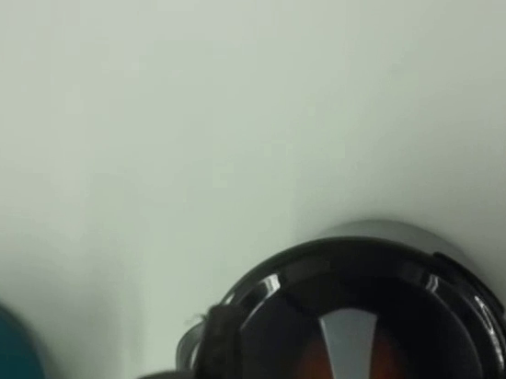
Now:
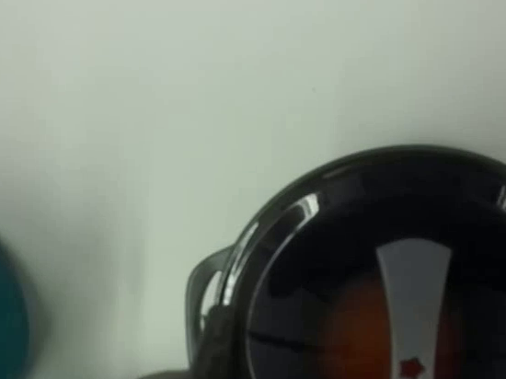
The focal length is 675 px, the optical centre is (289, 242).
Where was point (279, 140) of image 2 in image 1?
[248, 221]
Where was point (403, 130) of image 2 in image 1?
[348, 207]
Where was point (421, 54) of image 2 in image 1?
[358, 146]
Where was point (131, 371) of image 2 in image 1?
out of view
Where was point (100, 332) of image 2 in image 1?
out of view
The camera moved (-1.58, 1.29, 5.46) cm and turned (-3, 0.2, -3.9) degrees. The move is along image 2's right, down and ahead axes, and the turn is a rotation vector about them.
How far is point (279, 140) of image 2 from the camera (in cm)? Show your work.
Same point in image 1: (248, 221)
Lens distortion: small
With the camera's turn undone = (248, 221) rotated by (3, -0.2, 3.9) degrees = (248, 183)
Shift in y = 183 - 140 = 43 px
Pixels from centre = 183 - 242 = -59 px
Depth = (focal length * move down - pixels from centre * move ahead) / shift = (675 * 1.29 - (-59) * 5.46) / 43 = (870.75 - (-322.14)) / 43 = 1192.89 / 43 = 27.7 cm
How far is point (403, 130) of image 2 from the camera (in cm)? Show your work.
Same point in image 1: (348, 207)
Lens distortion: small
With the camera's turn undone = (348, 207) rotated by (3, -0.2, 3.9) degrees = (349, 176)
Shift in x = 349 - 403 = -54 px
Pixels from centre = 349 - 289 = 60 px
Depth = (focal length * move right - pixels from centre * move ahead) / shift = (675 * (-1.58) - 60 * 5.46) / (-54) = (-1066.5 - 327.6) / (-54) = -1394.1 / (-54) = 25.8 cm
